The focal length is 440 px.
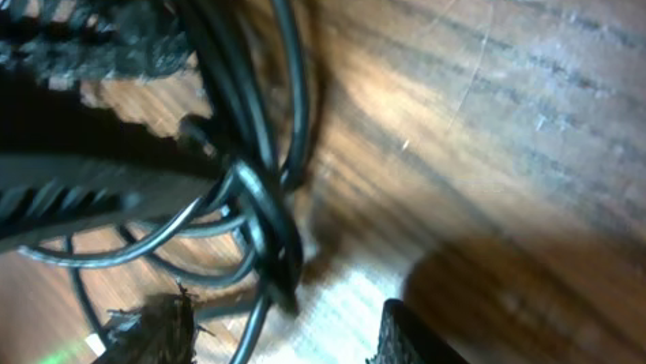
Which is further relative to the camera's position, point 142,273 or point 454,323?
point 142,273

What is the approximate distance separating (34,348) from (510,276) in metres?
0.306

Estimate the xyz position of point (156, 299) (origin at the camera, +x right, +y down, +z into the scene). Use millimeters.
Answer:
(-63, 44, 165)

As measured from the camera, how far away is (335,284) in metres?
0.110

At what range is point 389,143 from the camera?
0.299 ft

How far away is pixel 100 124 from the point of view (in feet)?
0.193

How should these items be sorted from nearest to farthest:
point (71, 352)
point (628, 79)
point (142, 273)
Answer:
point (628, 79) < point (142, 273) < point (71, 352)

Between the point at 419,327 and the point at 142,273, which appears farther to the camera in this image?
the point at 142,273

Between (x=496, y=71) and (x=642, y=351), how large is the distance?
5.1cm

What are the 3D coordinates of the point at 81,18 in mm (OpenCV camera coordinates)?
(-50, -34, 85)

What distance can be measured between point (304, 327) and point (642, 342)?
0.073 meters

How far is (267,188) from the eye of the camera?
9.3 cm

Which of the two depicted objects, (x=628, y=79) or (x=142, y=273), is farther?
(x=142, y=273)

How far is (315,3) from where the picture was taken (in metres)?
0.091

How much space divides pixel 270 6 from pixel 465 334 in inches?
3.22

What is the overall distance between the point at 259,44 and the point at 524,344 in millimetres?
84

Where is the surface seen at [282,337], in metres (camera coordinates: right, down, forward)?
(-0.012, 0.044, 0.127)

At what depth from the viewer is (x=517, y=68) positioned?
7.4 cm

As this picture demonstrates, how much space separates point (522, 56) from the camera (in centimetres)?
7.3

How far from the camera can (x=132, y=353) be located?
0.066 metres

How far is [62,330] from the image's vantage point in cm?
23.7

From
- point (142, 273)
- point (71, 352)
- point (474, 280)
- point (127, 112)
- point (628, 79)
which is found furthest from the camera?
point (71, 352)

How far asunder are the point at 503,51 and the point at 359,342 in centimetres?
7.4
